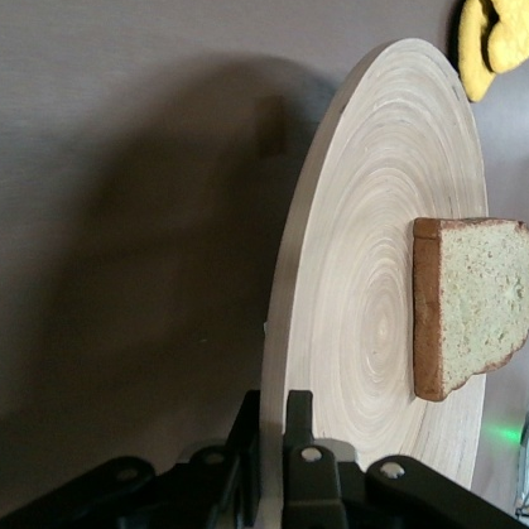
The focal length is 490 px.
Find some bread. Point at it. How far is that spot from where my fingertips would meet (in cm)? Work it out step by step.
Where the fingertips would meet: pixel (277, 419), depth: about 16.4 cm
Bread: pixel (474, 265), depth: about 30.2 cm
Forward = object depth - fingertip depth = 30.2 - 16.4 = 13.8 cm
Right of the fingertips: about 11.3 cm
Down from the fingertips: about -4.3 cm
Total distance = sqrt(forward^2 + right^2 + down^2) = sqrt(13.8^2 + 11.3^2 + (-4.3)^2) = 18.3 cm
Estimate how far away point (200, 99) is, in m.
0.21
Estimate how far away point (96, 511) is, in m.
0.10
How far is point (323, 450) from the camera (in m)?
0.12
